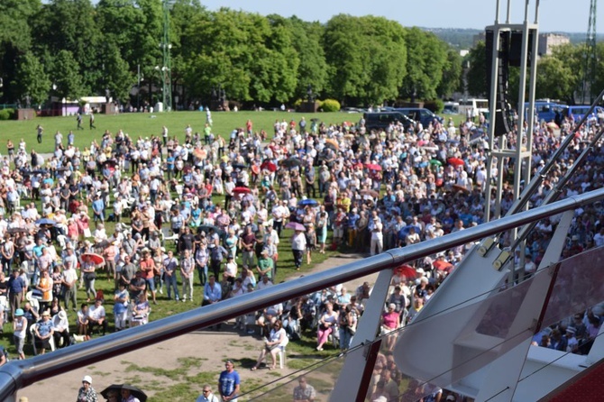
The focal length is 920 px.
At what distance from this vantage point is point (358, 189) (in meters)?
30.5

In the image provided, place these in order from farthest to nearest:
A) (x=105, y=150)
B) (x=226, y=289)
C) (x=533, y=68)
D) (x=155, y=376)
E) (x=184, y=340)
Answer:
(x=105, y=150)
(x=226, y=289)
(x=533, y=68)
(x=155, y=376)
(x=184, y=340)

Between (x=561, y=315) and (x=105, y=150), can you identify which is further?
(x=105, y=150)

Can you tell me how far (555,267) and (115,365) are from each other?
5.53 feet

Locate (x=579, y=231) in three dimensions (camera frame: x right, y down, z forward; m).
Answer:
(2.17, 0.24, 7.21)

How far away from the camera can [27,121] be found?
66.1 metres

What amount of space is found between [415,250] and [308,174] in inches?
1255

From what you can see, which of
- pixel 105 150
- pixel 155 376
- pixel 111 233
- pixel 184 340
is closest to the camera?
pixel 184 340

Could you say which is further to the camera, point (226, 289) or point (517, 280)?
point (226, 289)

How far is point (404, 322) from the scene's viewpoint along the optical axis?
4.84 metres

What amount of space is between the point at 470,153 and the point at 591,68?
41.0 metres

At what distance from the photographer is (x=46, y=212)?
27375mm

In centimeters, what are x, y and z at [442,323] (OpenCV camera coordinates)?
(43, 38, 283)

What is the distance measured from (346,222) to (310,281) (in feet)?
80.0

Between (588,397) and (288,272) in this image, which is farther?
(288,272)

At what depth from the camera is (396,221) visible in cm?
2477

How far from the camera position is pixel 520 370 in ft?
10.6

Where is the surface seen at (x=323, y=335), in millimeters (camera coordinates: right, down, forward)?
(165, 1048, 7152)

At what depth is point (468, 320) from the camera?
2.94 meters

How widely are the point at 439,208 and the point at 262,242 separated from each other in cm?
557

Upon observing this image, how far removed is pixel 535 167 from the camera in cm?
3316

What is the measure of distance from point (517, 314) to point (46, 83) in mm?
77354

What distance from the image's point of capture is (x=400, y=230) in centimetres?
2394
